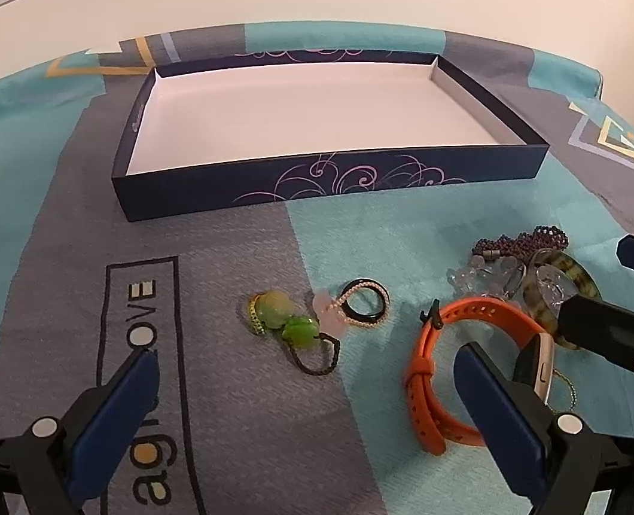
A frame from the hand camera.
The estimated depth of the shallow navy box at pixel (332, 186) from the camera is 198 millimetres.
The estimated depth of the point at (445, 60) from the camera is 311 millimetres.
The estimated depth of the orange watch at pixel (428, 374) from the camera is 122 millimetres.
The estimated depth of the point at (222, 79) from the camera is 289 millimetres.
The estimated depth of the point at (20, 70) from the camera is 277 millimetres.
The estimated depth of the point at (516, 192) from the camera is 219 millimetres.
